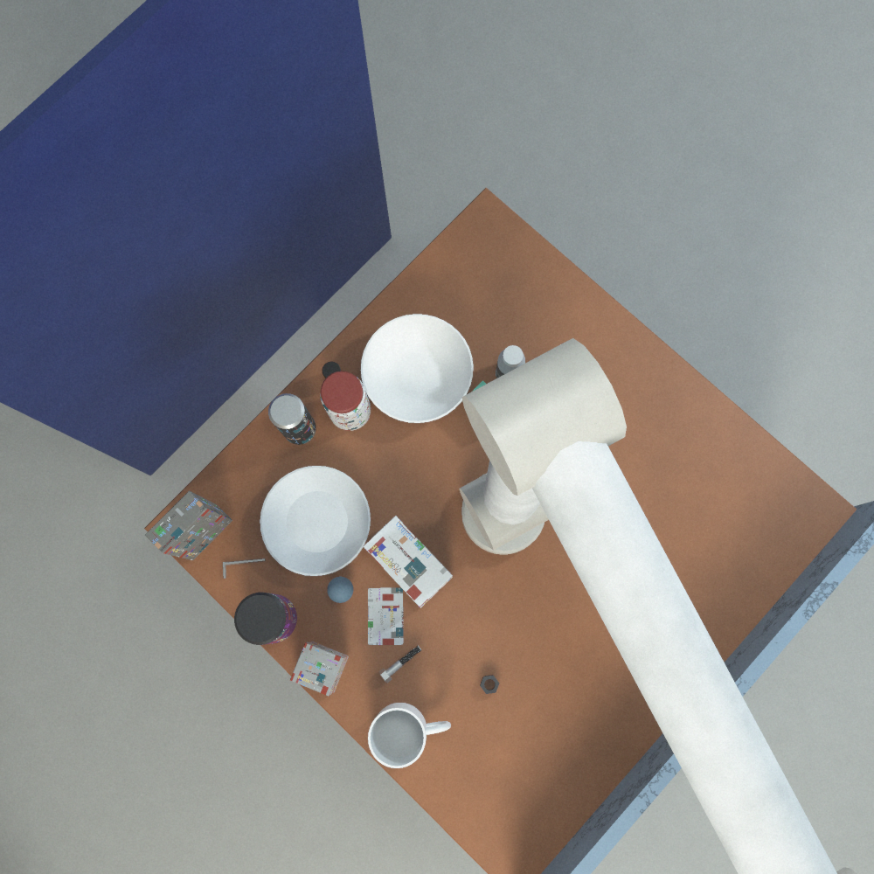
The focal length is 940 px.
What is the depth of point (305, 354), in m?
2.24
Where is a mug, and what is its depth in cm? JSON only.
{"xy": [400, 734], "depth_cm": 140.5}
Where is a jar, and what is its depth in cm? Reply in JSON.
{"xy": [345, 400], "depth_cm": 137.3}
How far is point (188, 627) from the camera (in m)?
2.12
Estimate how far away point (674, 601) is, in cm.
78.1
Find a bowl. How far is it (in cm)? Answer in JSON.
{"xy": [417, 368], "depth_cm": 151.3}
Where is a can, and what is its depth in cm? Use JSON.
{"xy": [292, 419], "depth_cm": 136.6}
